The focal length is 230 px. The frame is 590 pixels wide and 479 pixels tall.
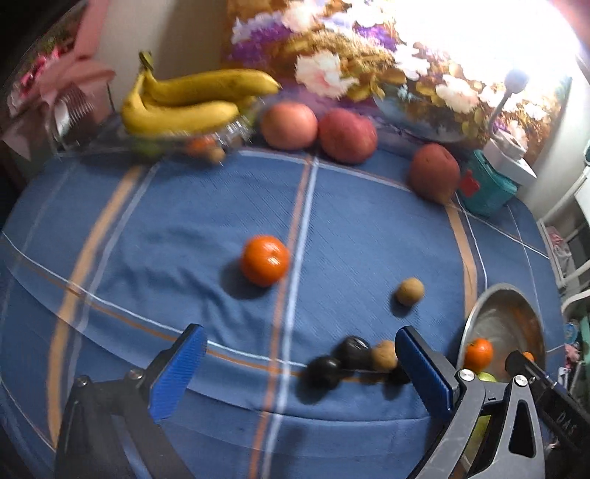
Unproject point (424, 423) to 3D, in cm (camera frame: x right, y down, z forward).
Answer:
(11.1, 14.7, 13.8)

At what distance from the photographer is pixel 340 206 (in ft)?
0.76

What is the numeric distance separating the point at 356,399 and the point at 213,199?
0.23 metres

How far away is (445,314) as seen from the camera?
0.19 metres

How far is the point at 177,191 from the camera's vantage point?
0.709 ft

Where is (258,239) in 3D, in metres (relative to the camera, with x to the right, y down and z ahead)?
(-0.030, -0.015, 0.169)

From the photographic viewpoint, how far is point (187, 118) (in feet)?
0.62

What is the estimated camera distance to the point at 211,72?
0.18 metres

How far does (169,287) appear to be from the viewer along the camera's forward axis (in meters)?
0.17

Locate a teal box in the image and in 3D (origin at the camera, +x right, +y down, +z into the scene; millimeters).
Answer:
(487,191), at (281, -100, 238)

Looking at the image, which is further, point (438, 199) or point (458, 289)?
point (438, 199)

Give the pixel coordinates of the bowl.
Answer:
(515, 294)

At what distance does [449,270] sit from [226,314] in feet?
0.76

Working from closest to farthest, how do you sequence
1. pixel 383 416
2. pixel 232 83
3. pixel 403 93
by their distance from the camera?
1. pixel 383 416
2. pixel 232 83
3. pixel 403 93

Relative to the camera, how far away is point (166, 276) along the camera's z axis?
17.3cm

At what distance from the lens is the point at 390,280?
201 millimetres

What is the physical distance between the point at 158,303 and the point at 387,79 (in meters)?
0.38

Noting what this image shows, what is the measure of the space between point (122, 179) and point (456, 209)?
46.4 cm
